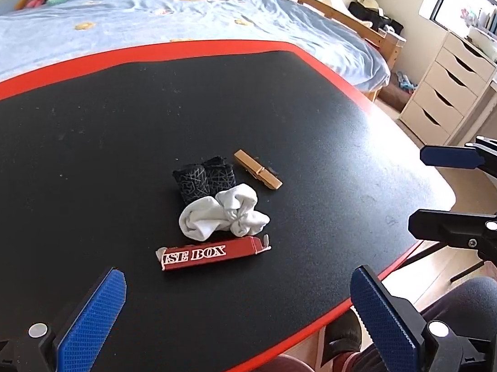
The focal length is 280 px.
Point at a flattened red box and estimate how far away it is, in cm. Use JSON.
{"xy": [209, 253], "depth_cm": 21.9}
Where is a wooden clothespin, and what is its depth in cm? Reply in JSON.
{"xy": [258, 169], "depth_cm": 29.7}
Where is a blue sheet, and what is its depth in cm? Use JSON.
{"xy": [126, 19], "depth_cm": 70.8}
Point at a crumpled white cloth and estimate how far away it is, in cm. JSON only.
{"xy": [223, 215], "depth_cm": 23.1}
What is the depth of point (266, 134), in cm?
35.1
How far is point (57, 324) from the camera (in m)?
0.07
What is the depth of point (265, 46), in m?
0.55
